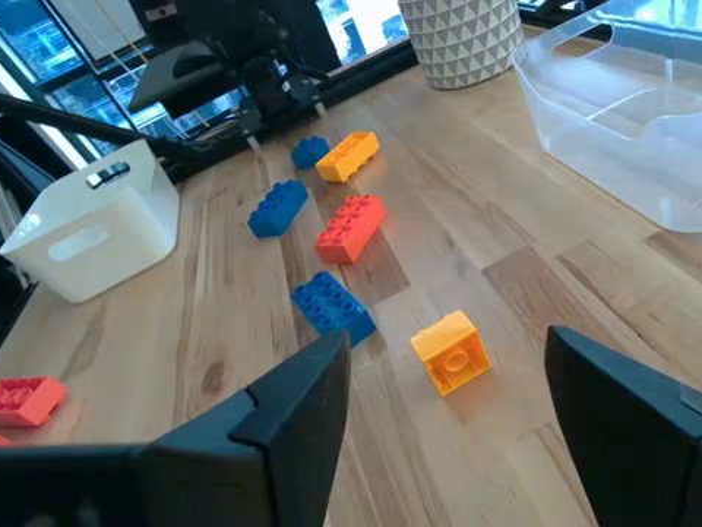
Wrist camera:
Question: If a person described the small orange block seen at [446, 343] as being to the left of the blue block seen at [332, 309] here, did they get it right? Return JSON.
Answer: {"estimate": "no"}

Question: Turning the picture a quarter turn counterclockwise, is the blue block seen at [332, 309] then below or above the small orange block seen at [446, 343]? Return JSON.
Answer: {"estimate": "below"}

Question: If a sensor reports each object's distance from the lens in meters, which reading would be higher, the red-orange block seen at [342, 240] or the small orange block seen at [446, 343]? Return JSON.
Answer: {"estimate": "the red-orange block"}

